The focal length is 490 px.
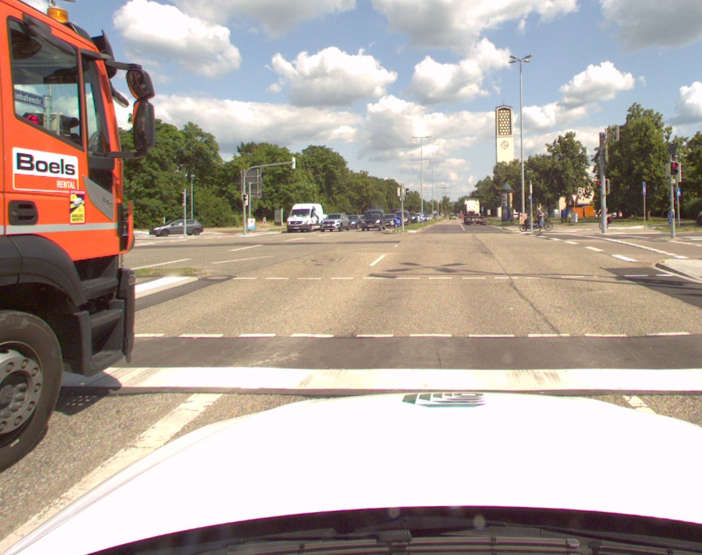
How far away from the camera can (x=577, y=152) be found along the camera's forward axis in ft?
159

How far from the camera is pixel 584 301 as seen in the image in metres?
7.45

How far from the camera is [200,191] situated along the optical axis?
5863 cm

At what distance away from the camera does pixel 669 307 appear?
22.0 feet

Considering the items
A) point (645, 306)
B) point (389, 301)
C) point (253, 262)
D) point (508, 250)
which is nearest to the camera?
point (645, 306)

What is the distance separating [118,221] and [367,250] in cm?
1326

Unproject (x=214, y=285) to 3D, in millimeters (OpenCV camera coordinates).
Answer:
(-2612, 99, 10498)

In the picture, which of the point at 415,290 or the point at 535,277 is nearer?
the point at 415,290

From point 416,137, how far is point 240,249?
4004 centimetres

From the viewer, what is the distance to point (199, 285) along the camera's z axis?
10508 millimetres

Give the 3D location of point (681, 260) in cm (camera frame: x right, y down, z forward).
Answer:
(806, -32, 1099)

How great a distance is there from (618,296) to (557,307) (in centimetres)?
141

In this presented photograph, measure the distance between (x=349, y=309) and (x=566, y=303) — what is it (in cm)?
338

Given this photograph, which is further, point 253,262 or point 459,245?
point 459,245

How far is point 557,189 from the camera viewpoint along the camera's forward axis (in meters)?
49.8

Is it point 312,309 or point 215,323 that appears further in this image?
point 312,309

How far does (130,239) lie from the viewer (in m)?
4.72

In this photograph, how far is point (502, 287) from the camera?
9.02 meters

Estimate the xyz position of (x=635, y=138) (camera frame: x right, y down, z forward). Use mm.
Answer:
(30797, -14589, 48021)

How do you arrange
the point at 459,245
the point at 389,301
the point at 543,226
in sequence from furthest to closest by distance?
1. the point at 543,226
2. the point at 459,245
3. the point at 389,301

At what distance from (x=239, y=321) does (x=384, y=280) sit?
395 cm

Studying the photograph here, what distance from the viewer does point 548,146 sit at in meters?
50.0

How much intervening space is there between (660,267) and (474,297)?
18.6ft
